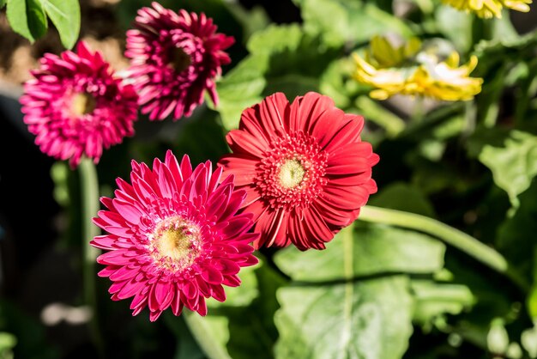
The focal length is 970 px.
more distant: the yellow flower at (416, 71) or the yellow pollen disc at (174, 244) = the yellow flower
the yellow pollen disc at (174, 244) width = 1.9cm
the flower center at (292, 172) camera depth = 54.3cm
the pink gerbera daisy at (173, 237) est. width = 8.7cm
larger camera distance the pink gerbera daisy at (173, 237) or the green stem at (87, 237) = the green stem
